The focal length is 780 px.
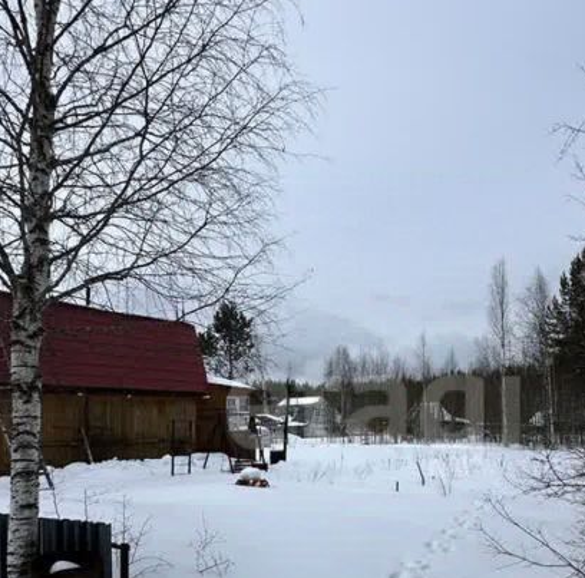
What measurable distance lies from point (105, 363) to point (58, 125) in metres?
17.1

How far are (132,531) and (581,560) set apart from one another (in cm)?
548

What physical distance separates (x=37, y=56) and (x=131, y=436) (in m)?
18.1

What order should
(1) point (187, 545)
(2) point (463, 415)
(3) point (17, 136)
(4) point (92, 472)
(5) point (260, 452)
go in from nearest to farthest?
1. (3) point (17, 136)
2. (1) point (187, 545)
3. (4) point (92, 472)
4. (5) point (260, 452)
5. (2) point (463, 415)

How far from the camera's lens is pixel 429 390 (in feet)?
189

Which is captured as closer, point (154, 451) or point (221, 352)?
point (154, 451)

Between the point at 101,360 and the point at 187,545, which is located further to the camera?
the point at 101,360

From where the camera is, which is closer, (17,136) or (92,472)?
(17,136)

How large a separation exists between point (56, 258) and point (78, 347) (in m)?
16.3

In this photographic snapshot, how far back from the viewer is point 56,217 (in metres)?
6.61

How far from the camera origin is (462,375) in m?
66.6

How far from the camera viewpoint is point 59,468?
69.2 ft

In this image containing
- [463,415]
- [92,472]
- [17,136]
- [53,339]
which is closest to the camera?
[17,136]

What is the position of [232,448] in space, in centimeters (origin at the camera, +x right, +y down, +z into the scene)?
(-192, 529, 2685)

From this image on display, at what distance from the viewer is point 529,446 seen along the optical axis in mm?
30668

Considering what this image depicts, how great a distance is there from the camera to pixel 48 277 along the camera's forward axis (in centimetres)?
684

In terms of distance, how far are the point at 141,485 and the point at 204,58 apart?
1344cm

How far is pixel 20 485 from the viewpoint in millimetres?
6848

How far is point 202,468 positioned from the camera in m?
23.3

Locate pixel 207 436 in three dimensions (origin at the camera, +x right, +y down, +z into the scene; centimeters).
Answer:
(-273, 481, 2642)

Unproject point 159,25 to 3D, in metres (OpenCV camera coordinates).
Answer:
(-1.12, -2.26, 6.66)

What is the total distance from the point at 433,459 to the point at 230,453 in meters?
6.96

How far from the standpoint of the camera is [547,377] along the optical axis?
3253 cm
